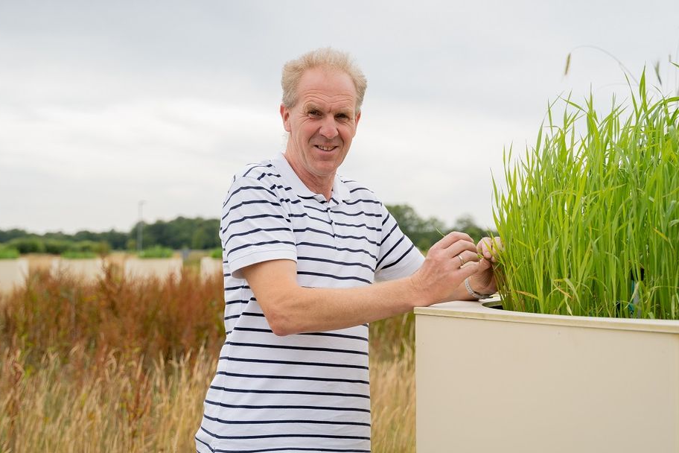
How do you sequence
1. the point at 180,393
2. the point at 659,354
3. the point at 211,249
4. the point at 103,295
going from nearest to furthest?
the point at 659,354
the point at 180,393
the point at 103,295
the point at 211,249

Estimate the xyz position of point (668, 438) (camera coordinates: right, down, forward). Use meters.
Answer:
(0.64, 0.41, 1.36)

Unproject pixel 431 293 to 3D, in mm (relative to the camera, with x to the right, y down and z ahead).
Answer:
(229, 166, 1748)

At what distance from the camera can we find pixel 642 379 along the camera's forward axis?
1380 mm

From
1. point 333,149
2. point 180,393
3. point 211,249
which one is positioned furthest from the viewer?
point 211,249

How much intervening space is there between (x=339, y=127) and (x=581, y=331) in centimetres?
92

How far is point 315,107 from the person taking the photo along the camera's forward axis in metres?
2.02

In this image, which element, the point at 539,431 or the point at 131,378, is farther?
the point at 131,378

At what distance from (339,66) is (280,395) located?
948mm

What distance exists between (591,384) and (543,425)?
149mm

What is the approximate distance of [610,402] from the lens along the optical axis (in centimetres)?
142

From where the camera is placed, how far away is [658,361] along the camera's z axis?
1.36 meters

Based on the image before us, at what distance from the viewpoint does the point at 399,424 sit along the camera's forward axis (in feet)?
13.0

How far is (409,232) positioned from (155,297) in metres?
3.50

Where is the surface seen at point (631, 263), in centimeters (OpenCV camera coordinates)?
(71, 9, 170)

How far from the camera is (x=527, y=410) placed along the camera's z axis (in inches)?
60.5

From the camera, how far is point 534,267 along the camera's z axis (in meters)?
1.74

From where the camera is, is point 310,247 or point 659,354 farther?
point 310,247

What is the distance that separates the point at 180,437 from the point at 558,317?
2.75 meters

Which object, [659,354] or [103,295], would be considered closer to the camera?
[659,354]

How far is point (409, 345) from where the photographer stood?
6.22 meters

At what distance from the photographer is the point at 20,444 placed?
11.8ft

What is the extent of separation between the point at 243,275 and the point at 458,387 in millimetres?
629
